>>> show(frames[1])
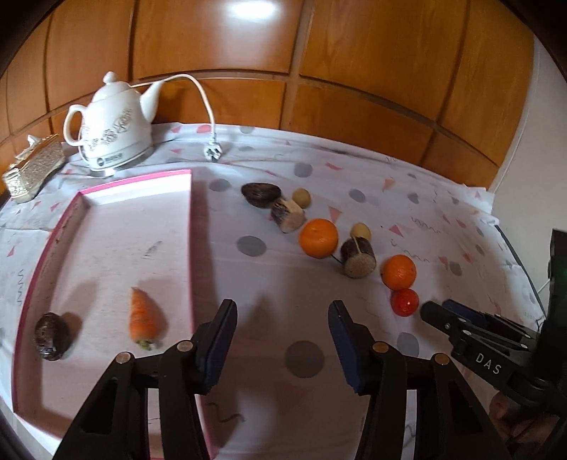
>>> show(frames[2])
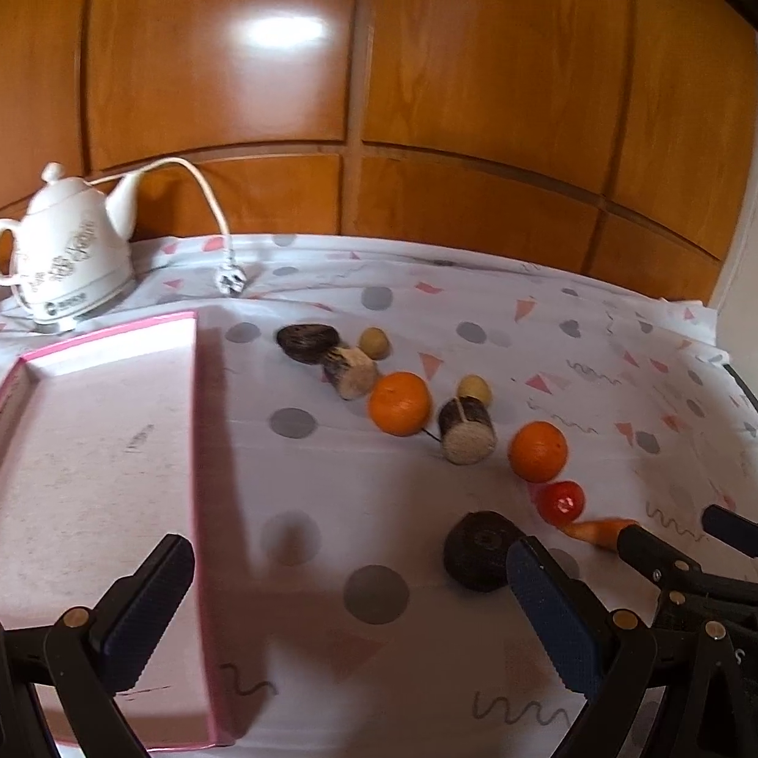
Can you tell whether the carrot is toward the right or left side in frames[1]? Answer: Left.
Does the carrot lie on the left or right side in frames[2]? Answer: Right.
